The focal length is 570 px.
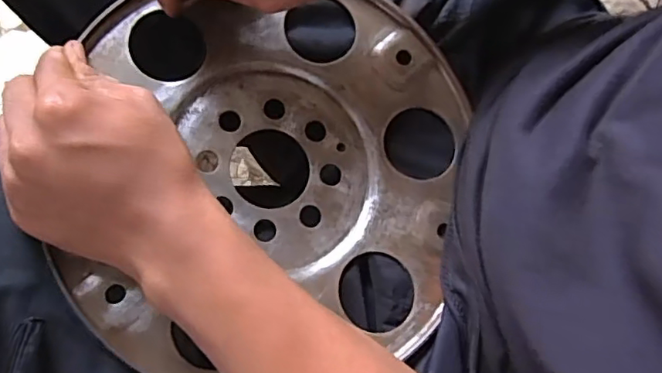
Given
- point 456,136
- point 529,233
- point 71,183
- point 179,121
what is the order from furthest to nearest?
1. point 456,136
2. point 179,121
3. point 529,233
4. point 71,183

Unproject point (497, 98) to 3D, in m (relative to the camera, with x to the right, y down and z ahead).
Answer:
(0.098, -0.052, 0.351)

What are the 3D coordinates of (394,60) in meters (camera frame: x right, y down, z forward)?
(0.040, -0.082, 0.375)

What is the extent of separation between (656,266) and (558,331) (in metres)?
0.050

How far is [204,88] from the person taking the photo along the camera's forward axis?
0.346 meters

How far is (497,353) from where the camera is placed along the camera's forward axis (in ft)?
1.045

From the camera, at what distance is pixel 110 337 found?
30.0 centimetres

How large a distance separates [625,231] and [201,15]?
0.860ft

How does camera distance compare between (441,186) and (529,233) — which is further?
(441,186)

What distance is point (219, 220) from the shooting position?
28.2 centimetres

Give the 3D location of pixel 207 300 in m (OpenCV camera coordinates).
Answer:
(-0.059, 0.054, 0.269)

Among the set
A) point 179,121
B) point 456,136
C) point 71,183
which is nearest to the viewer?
point 71,183

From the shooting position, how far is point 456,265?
340 mm

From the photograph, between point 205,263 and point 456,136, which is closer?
point 205,263

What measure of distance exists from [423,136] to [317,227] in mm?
93

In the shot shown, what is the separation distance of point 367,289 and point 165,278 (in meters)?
0.130

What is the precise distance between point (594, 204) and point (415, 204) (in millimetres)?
104

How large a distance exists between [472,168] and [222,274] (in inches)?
6.27

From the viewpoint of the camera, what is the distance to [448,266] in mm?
344

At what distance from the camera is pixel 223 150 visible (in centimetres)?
34.2

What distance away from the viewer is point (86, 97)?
0.872 feet

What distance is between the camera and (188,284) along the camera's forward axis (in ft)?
0.888
